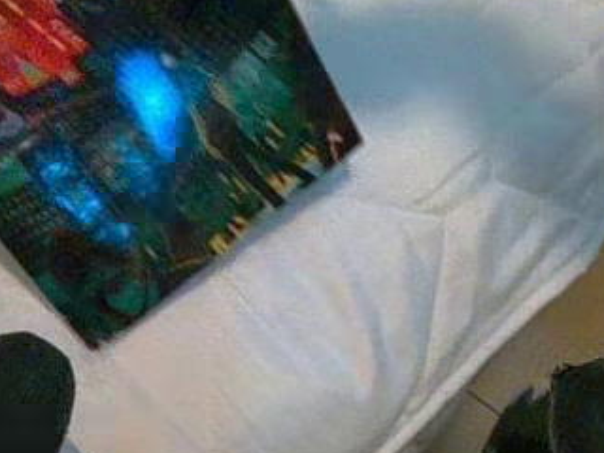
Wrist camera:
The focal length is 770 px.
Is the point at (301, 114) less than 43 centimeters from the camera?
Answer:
Yes
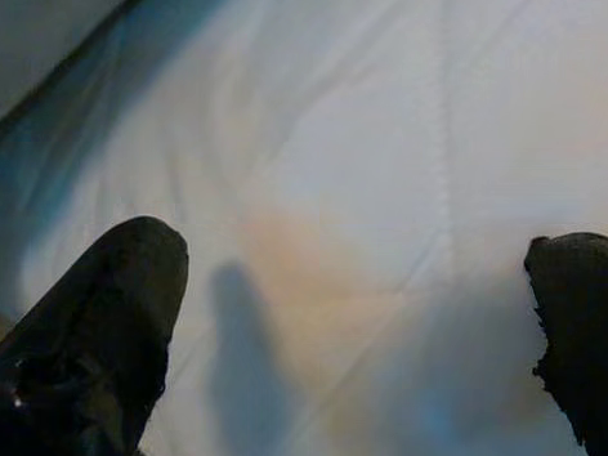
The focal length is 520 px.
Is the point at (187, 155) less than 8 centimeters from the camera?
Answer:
No
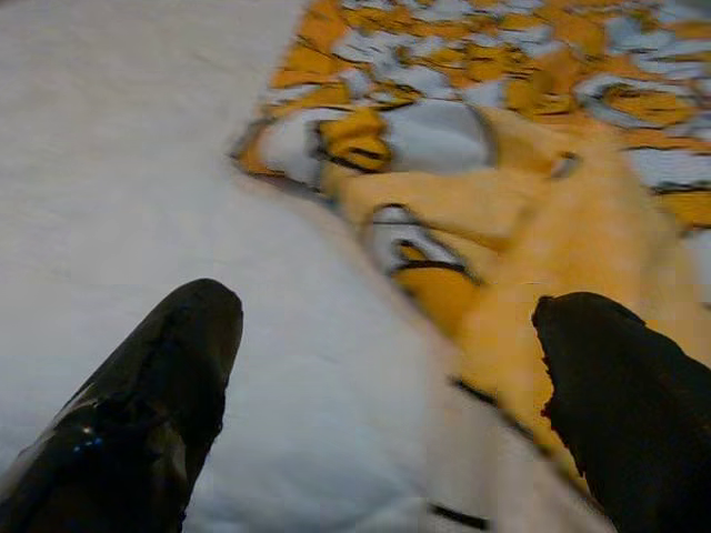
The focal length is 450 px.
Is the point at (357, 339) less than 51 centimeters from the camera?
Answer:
Yes
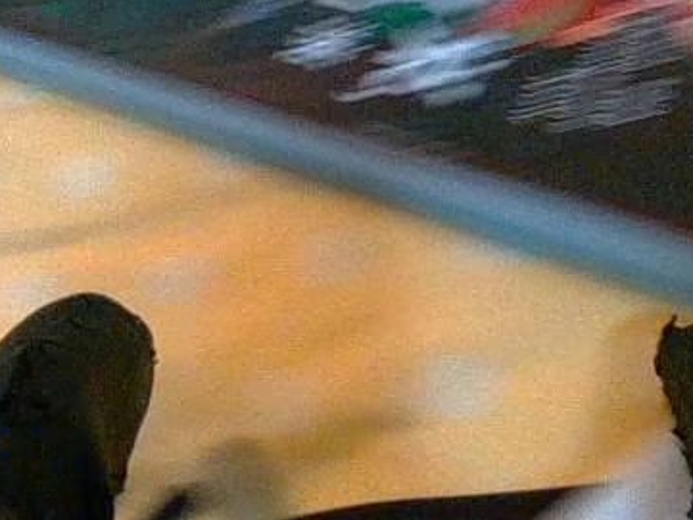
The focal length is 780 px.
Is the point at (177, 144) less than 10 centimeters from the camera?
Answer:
No
